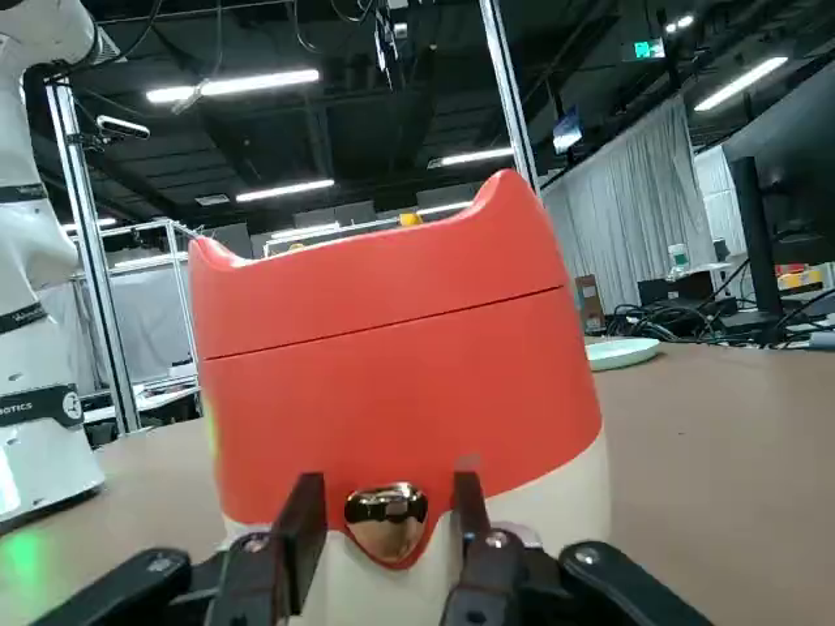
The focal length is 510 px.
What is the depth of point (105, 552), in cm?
43.3
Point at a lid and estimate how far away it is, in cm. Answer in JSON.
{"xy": [372, 273], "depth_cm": 15.9}
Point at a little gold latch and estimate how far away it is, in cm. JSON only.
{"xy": [388, 513], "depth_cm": 15.0}
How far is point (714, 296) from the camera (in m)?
1.080
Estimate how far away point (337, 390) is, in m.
0.159
